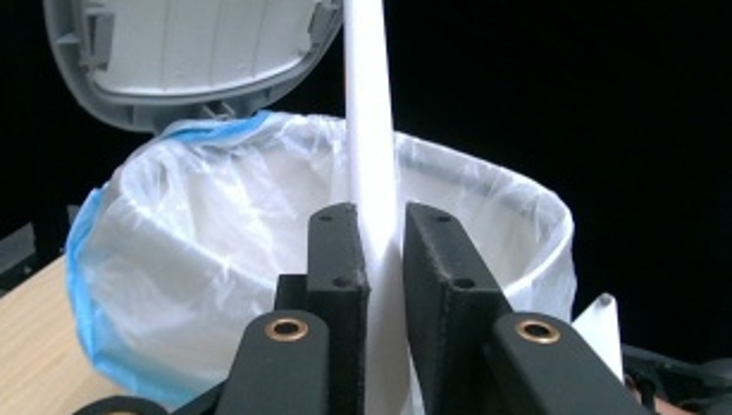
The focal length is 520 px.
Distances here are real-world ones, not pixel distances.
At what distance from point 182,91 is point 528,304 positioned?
8.55 inches

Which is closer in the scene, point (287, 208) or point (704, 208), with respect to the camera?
point (287, 208)

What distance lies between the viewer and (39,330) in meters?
0.48

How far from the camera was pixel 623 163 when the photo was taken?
1165 millimetres

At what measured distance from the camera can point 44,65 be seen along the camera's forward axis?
1308mm

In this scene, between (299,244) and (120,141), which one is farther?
(120,141)

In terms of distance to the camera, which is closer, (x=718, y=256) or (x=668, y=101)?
(x=668, y=101)

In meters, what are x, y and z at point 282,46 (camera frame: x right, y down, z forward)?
(-0.056, -0.106, 0.339)

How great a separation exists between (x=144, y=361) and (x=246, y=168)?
151 millimetres

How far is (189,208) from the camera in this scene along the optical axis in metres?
0.29

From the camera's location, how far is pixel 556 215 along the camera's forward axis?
0.26 meters

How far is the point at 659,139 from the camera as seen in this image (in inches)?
44.35

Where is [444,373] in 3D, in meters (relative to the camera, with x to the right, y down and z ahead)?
(0.012, 0.025, 0.079)

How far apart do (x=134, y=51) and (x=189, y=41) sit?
3.4cm

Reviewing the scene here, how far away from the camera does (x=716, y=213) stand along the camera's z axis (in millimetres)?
1155

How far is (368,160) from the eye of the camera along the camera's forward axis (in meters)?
0.12
